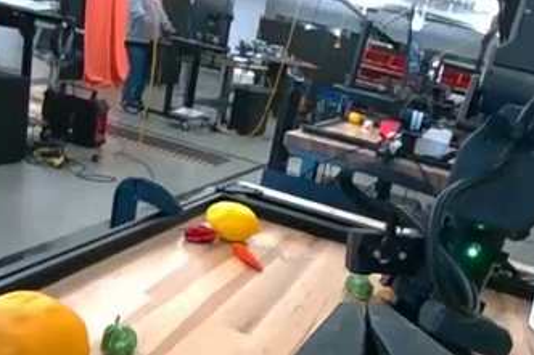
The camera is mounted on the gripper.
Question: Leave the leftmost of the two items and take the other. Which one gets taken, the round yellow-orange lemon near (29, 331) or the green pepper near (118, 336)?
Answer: The green pepper

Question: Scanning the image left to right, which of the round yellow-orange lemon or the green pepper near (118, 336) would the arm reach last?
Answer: The green pepper

